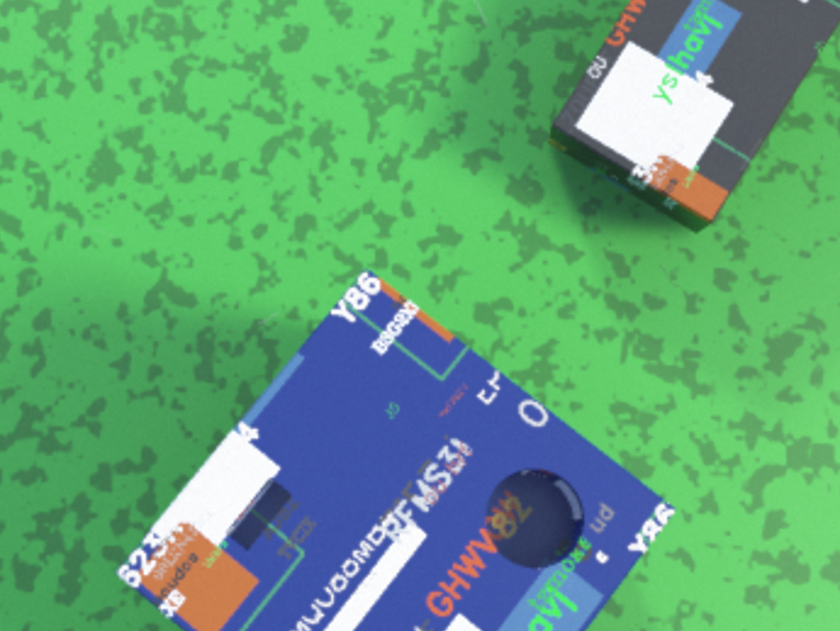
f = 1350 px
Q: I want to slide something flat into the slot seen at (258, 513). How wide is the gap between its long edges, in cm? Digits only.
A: 0.5
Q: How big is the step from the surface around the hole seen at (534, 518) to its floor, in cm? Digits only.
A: 1.3
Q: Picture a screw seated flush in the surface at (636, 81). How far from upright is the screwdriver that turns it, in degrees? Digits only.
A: 11
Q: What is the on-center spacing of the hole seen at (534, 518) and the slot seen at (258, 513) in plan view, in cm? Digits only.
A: 5.1
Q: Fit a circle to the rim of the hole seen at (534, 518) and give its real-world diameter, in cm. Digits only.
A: 1.8
